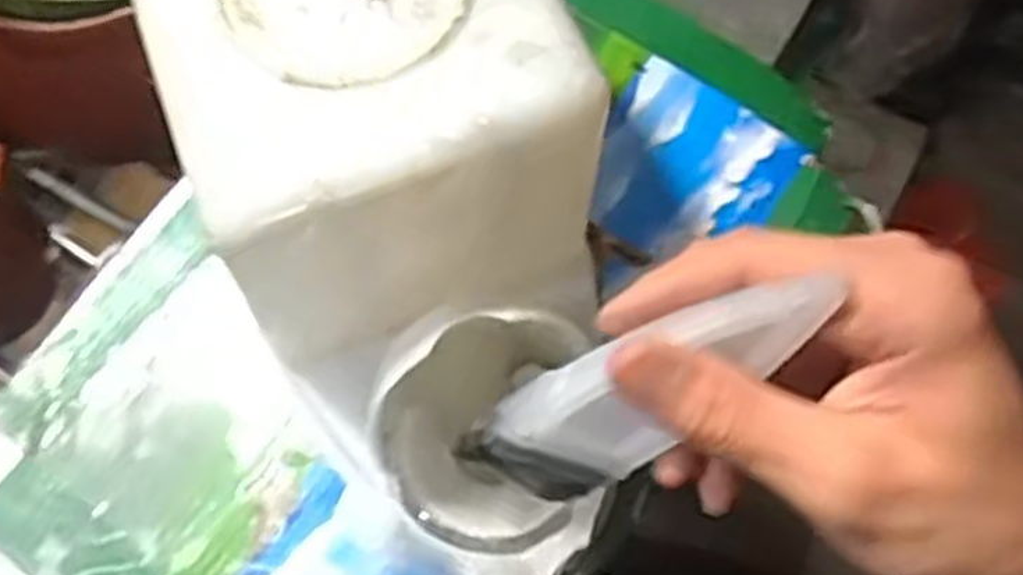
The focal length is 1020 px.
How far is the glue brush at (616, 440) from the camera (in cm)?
29.9
